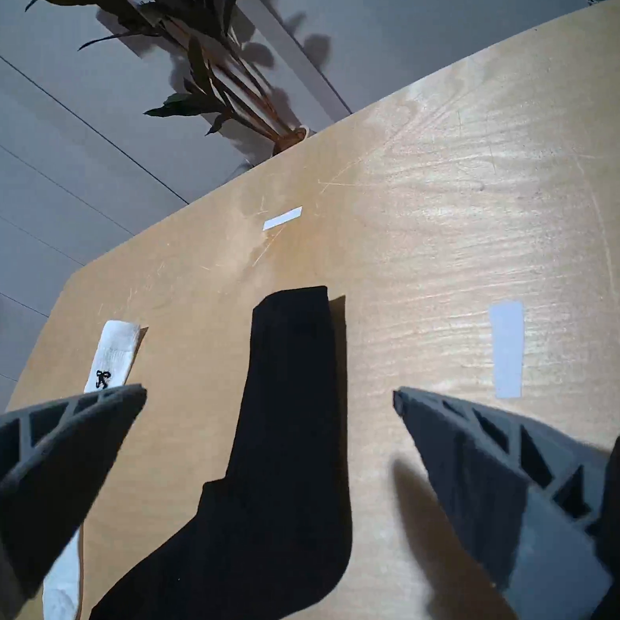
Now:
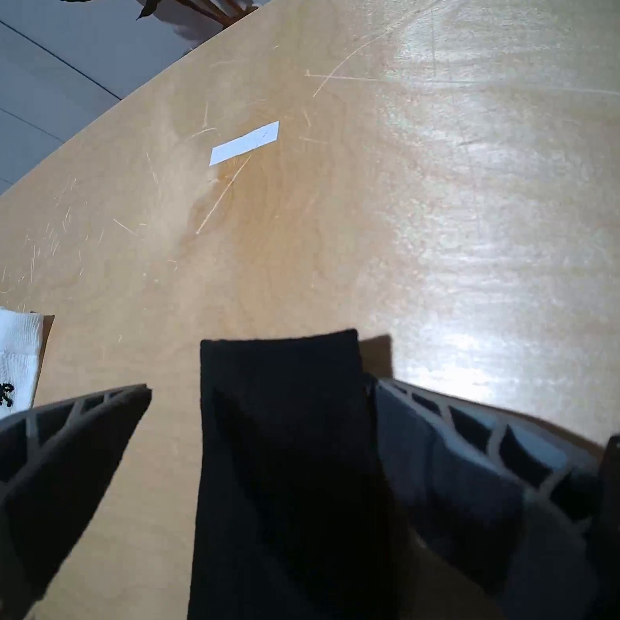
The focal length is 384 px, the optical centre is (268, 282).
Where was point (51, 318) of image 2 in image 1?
[145, 329]
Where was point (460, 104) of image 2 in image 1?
[384, 192]
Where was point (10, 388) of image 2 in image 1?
[107, 375]
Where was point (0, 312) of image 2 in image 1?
[110, 322]
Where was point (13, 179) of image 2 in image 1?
[82, 260]
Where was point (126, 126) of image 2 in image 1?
[209, 210]
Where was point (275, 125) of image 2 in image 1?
[300, 207]
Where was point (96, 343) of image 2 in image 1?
[181, 334]
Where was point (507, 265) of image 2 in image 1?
[394, 256]
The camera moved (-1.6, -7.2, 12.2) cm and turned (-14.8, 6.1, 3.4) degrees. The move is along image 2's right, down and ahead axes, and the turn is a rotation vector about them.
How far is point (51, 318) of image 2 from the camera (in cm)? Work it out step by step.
Match in image 1: (145, 329)
Lens distortion: too large to triangulate
Depth by eye ≈ 27.5 cm
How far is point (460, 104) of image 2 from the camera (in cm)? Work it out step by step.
Match in image 1: (384, 192)
Lens distortion: too large to triangulate
Depth by eye ≈ 11.8 cm
